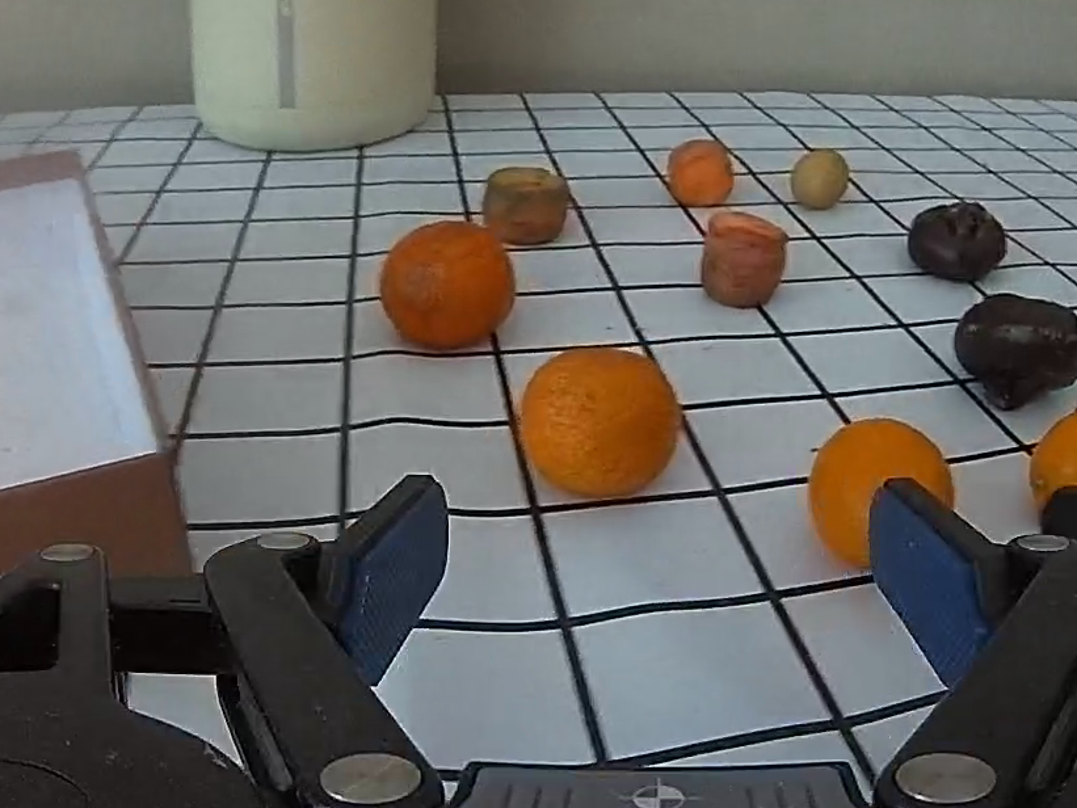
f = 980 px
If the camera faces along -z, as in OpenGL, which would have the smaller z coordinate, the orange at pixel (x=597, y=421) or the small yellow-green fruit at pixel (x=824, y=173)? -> The small yellow-green fruit
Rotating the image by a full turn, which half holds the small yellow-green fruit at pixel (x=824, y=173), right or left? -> Right
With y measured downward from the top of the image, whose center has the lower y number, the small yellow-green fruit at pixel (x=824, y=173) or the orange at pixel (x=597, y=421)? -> The small yellow-green fruit
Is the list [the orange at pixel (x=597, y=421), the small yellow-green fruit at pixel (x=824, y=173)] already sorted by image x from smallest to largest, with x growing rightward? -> Yes
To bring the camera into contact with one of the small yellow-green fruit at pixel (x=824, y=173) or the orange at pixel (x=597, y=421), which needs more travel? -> The small yellow-green fruit
